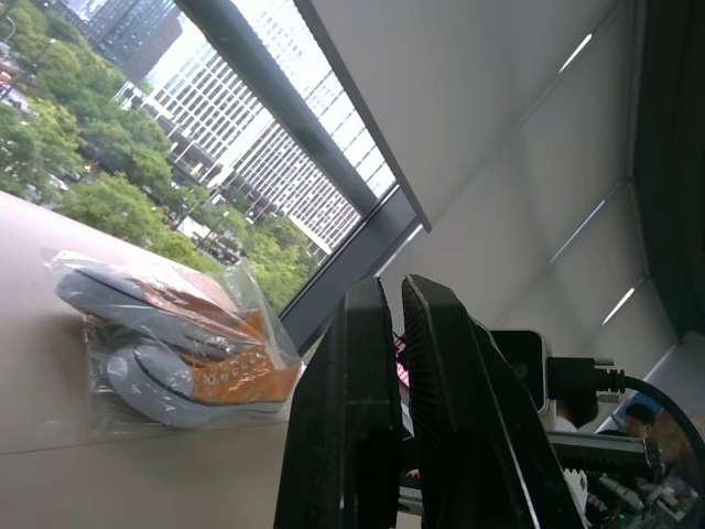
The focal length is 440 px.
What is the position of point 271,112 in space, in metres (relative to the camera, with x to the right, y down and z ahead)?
(-0.220, -0.405, 1.142)

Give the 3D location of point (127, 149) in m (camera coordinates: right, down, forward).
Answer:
(-0.541, -0.278, 1.021)

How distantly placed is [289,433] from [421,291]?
3.7 cm

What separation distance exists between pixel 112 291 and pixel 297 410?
0.40m

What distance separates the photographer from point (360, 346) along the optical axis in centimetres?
7.0

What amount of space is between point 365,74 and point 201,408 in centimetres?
73.7

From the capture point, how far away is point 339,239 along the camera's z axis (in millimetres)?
1502

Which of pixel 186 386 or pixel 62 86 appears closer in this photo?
pixel 186 386

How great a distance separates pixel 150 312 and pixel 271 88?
0.85 metres

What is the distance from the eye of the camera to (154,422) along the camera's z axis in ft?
1.25

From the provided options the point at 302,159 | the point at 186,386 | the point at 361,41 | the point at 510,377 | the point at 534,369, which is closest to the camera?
the point at 510,377

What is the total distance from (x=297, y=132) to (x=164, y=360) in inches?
36.37

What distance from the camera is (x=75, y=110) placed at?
0.93 metres

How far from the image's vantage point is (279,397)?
0.55 m

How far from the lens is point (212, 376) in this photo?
0.42 m

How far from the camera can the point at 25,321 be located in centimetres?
36.2

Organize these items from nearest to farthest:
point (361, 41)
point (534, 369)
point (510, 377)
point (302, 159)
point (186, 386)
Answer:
point (510, 377) < point (534, 369) < point (186, 386) < point (361, 41) < point (302, 159)

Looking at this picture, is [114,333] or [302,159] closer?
[114,333]

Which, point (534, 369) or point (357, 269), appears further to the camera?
point (357, 269)

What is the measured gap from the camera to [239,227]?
127.3 cm

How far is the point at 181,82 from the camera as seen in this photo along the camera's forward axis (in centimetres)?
100.5

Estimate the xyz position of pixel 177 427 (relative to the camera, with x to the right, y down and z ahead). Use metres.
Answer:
(-0.165, 0.150, 0.400)

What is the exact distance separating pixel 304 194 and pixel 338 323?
4.249ft
